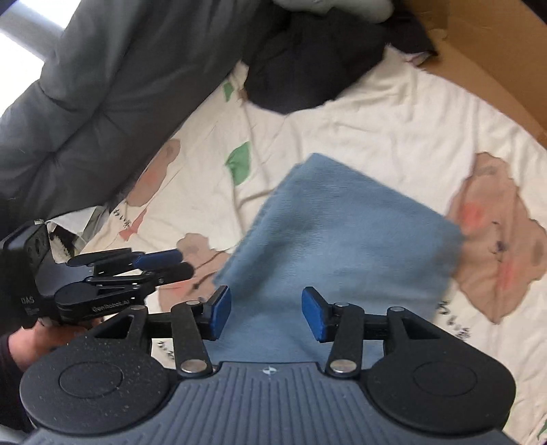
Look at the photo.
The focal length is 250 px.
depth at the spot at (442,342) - 0.057 meters
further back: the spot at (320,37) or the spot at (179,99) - the spot at (179,99)
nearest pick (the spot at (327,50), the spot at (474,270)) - the spot at (474,270)
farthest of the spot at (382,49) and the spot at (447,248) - the spot at (382,49)
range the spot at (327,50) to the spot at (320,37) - 0.030 meters
